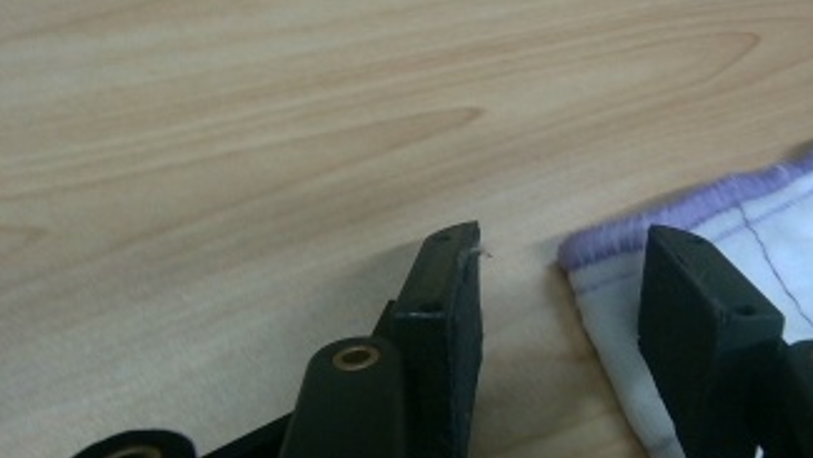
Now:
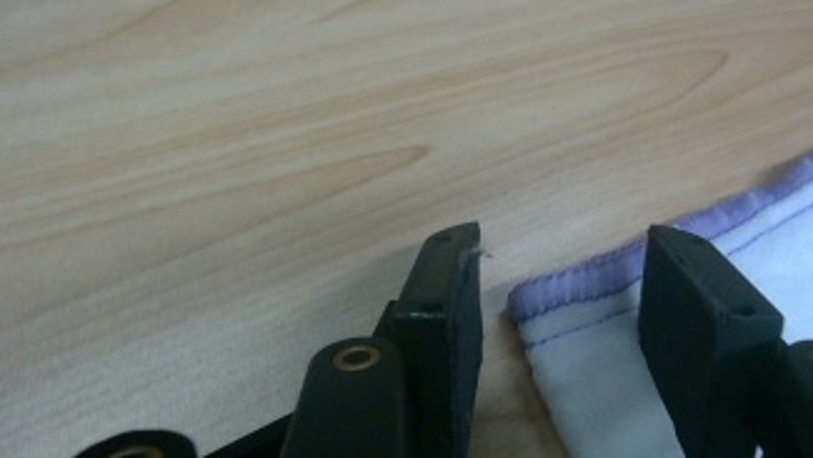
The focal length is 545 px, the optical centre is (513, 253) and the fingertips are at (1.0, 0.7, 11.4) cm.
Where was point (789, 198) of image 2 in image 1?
out of view
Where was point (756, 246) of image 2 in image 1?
[790, 211]
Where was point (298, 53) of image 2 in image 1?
[358, 16]
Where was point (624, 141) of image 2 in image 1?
[662, 112]
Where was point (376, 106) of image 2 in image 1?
[431, 68]
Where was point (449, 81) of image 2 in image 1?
[498, 48]
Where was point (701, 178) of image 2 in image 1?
[734, 150]
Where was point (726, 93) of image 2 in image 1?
[758, 73]
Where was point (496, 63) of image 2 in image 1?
[542, 34]
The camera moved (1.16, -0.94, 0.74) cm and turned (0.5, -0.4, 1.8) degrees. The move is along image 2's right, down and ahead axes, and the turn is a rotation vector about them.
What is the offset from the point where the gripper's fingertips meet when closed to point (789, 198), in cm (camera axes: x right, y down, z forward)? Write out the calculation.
In image 1: out of view, so can't triangulate
Estimated depth ~ 13.6 cm
Right of the camera = (x - centre x) * depth / focal length = (789 - 513) * 13.6 / 545 = 6.9 cm
Down from the camera = (y - centre y) * depth / focal length = (198 - 253) * 13.6 / 545 = -1.4 cm
Offset = (right, down, depth) - fingertips = (6.9, -1.4, 13.6) - (1.0, 0.7, 11.4) = (5.9, -2.1, 2.2) cm
If I closed now, would that point be between the fingertips? no
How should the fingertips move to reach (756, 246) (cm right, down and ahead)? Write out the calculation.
In image 1: (790, 211)
Lens distortion: small
With the camera's turn undone = (790, 211) rotated by (-0.5, 0.4, -1.8) degrees = (793, 207)
Shift in y = 207 - 246 = -39 px
Pixels from centre = 207 - 253 = -46 px
Depth = (focal length * move down - pixels from centre * move ahead) / shift = (545 * (-0.94) - (-46) * 0.74) / (-39) = (-512.3 - (-34.04)) / (-39) = -478.26 / (-39) = 12.3 cm
Right of the camera = (x - centre x) * depth / focal length = (756 - 513) * 12.3 / 545 = 5.5 cm
Down from the camera = (y - centre y) * depth / focal length = (246 - 253) * 12.3 / 545 = -0.2 cm
Offset = (right, down, depth) - fingertips = (5.5, -0.2, 12.3) - (1.0, 0.7, 11.4) = (4.5, -0.9, 0.9) cm
If I closed now, would that point be between the fingertips? maybe
